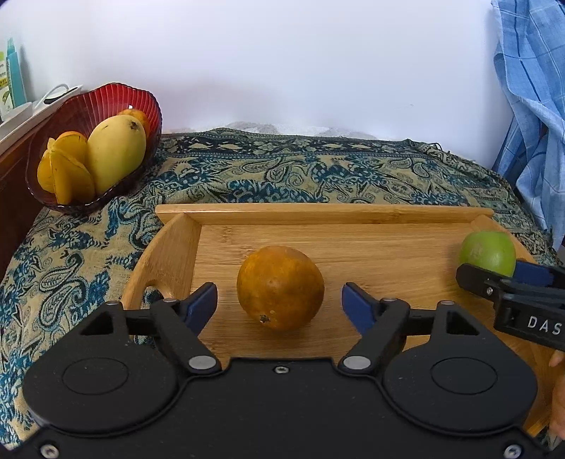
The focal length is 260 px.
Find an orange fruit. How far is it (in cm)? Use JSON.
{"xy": [279, 282], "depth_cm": 12.7}
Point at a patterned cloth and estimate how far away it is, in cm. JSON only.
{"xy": [71, 263], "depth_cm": 19.7}
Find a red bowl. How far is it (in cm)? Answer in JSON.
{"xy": [81, 113], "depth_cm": 29.9}
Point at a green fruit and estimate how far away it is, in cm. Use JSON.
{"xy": [491, 250], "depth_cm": 15.5}
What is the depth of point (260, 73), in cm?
42.1
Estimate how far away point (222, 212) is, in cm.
22.3
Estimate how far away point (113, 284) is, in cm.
17.9
